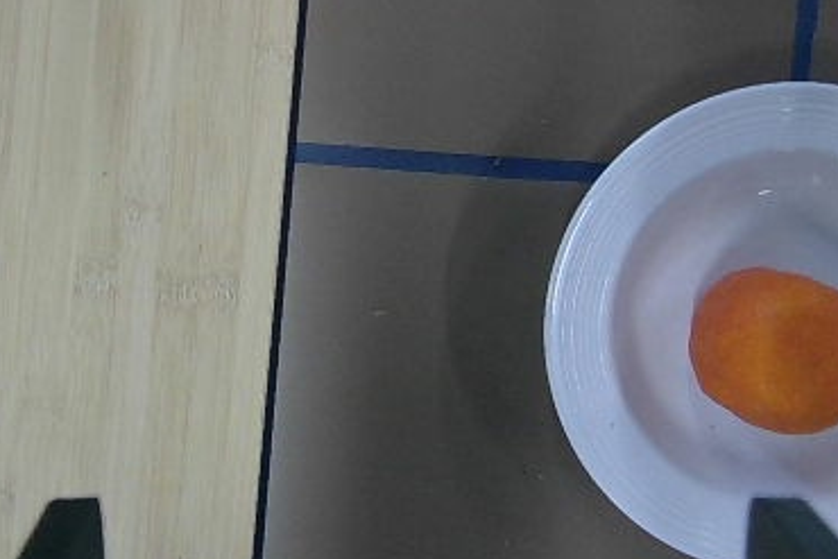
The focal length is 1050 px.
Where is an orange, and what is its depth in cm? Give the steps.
Pixel: (782, 347)
Opposite edges: (748, 419), (817, 281)
Size in pixels = sqrt((817 - 748)^2 + (419 - 281)^2) = 154 px
Real size ≈ 6.5 cm
Distance = focal length * real size / size in pixels = 1050 * 6.5 / 154 = 44.3 cm
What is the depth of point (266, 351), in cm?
49.1
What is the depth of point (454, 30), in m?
0.495
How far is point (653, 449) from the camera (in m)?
0.480
